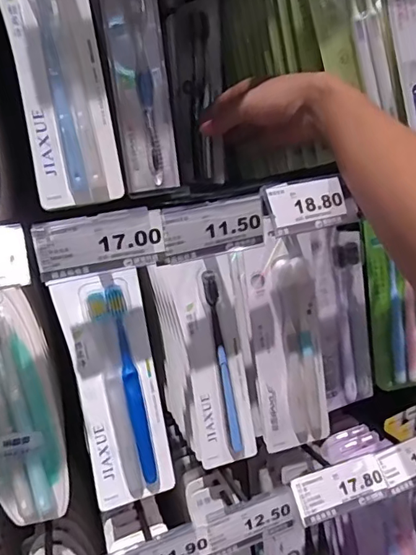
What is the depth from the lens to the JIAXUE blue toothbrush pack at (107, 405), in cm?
41.8
